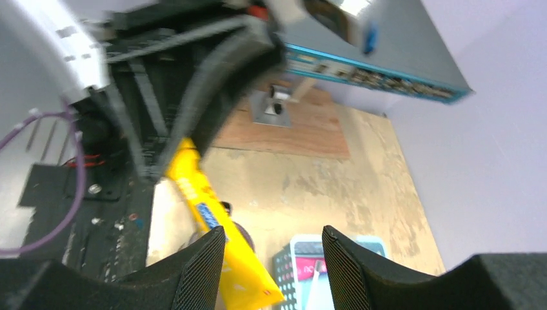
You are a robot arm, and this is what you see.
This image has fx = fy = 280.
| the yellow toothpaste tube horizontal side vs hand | Left. |
